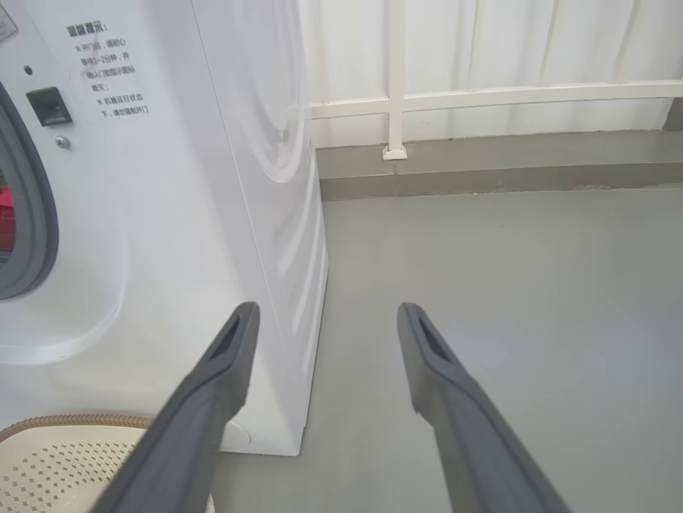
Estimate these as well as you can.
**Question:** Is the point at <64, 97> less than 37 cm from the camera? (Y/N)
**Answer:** Y

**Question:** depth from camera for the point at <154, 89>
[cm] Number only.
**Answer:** 17.0

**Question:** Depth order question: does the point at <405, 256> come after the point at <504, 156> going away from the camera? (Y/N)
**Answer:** N

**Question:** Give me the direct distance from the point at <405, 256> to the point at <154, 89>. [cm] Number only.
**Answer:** 65.4

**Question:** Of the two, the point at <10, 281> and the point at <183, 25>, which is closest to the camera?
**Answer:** point at <183, 25>

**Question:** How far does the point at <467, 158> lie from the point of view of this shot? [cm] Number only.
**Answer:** 95.7

